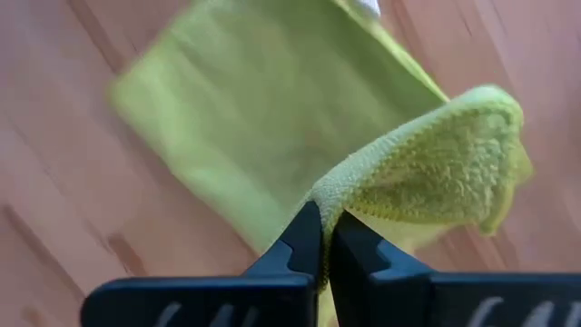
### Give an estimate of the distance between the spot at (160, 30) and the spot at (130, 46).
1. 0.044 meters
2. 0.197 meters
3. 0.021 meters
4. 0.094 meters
3.

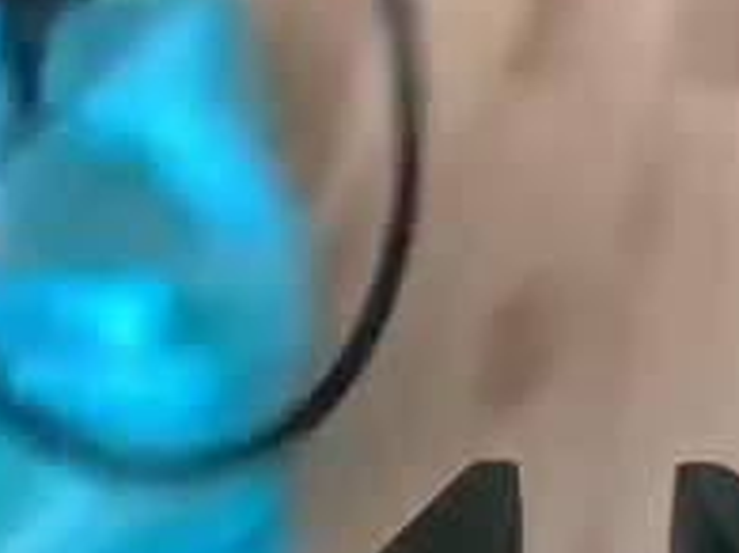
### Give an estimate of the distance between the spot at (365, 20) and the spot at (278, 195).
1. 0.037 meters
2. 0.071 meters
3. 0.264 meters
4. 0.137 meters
2.

